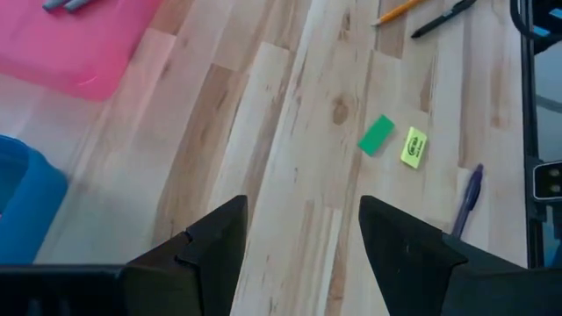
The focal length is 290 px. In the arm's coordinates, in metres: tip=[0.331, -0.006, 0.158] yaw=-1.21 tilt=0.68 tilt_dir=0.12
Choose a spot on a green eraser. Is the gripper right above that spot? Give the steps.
Green eraser: at (376, 136)
Spot straight below the gripper: (260, 234)
Error right in the image ≈ 0.130 m
Error up in the image ≈ 0.109 m
Image right, in the arm's axes = (cos(yaw), sin(yaw)) = (cos(-1.21), sin(-1.21)) = (0.353, -0.936)
Image up, in the arm's axes = (-sin(yaw), cos(yaw)) = (0.936, 0.353)
Move = error right × image right + error up × image up = 0.130 × (0.353, -0.936) + 0.109 × (0.936, 0.353) = (0.148, -0.083) m
Target = tip + move = (0.331, -0.006) + (0.148, -0.083) = (0.479, -0.089) m
Length of the move = √(0.148² + (-0.083)²) = 0.170 m
Lined up (within 0.02 m)? 0.170 ≥ 0.02, so no
